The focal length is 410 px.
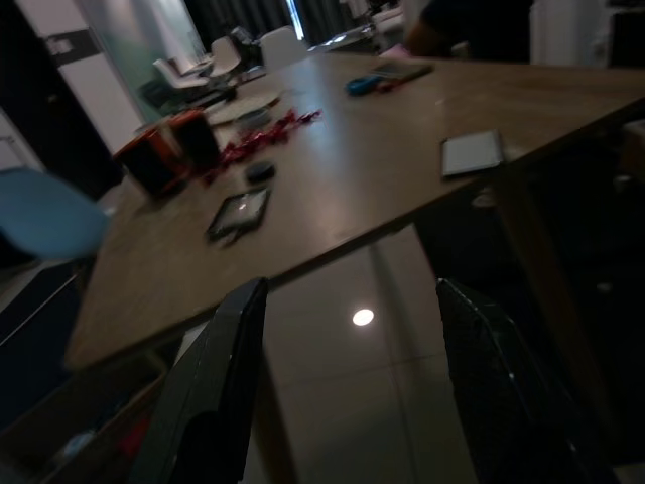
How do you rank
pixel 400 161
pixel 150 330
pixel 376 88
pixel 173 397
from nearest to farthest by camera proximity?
pixel 173 397 → pixel 150 330 → pixel 400 161 → pixel 376 88

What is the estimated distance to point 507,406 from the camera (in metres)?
0.071

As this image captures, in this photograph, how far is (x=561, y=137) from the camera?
0.401 m

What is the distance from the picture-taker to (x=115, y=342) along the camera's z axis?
354 millimetres

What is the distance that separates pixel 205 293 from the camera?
37.0 cm

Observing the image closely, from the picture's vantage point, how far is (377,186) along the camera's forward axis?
0.437m

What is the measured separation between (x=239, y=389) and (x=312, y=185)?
0.428 metres

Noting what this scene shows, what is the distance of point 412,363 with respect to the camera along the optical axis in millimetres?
1080

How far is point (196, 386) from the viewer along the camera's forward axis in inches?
2.70

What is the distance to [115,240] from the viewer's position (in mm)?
557

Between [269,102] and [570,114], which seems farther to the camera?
[269,102]

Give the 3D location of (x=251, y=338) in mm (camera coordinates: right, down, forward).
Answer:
(-16, 20, 88)

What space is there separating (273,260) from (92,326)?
18.8 cm

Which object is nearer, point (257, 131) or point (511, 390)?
point (511, 390)

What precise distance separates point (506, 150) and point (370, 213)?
0.513 feet

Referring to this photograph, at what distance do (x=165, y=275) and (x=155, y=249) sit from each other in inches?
2.99

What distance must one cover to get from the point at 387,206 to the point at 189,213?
0.284 m

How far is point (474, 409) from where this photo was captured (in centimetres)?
8.6

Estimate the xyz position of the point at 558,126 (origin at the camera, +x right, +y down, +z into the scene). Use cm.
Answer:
(24.3, -12.4, 41.8)

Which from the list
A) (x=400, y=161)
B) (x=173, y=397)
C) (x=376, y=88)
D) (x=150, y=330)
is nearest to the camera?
(x=173, y=397)

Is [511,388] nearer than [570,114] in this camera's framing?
Yes

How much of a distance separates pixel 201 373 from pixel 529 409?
0.055 metres

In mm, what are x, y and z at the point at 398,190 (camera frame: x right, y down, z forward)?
(76, -57, 417)
